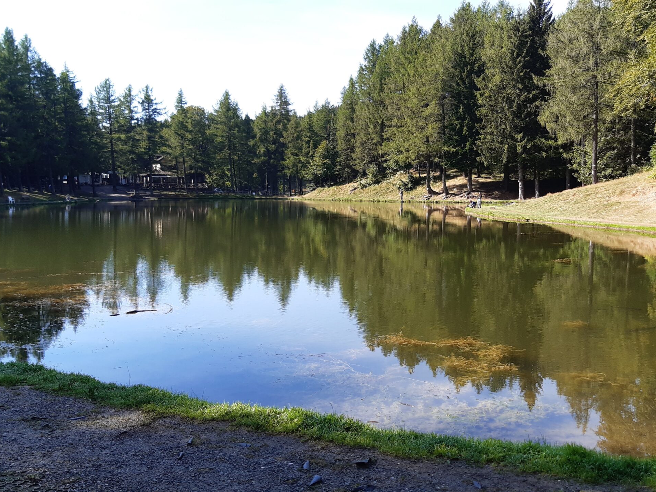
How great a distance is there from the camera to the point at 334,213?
168ft

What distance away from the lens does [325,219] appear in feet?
140

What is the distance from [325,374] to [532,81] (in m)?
46.9

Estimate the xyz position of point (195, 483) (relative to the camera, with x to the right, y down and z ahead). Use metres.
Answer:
(-1.17, 2.11, 4.71)

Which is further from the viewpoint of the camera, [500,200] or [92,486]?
[500,200]

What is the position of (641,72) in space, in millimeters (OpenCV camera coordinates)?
(15674, -8675, 26305)

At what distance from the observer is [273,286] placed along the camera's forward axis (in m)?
16.5

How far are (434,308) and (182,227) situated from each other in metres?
25.6

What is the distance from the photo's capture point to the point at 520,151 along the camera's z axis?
152 ft

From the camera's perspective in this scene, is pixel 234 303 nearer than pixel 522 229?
Yes

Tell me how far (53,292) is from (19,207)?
152 feet

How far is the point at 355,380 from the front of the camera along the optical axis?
28.4ft

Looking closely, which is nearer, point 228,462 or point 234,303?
point 228,462

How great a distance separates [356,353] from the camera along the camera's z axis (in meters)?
10.1

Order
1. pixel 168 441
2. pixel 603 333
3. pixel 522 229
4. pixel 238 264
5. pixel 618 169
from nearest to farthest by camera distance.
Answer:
pixel 168 441, pixel 603 333, pixel 238 264, pixel 522 229, pixel 618 169

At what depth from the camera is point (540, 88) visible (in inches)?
1900

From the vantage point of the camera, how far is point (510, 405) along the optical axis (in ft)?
25.1

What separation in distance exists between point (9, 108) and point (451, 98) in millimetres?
48761

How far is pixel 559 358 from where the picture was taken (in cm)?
960

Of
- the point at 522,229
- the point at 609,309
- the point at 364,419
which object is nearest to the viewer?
the point at 364,419

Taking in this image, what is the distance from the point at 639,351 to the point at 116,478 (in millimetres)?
9307

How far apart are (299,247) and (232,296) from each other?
10304 millimetres

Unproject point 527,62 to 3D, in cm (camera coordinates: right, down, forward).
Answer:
(1826, -1681, 4834)
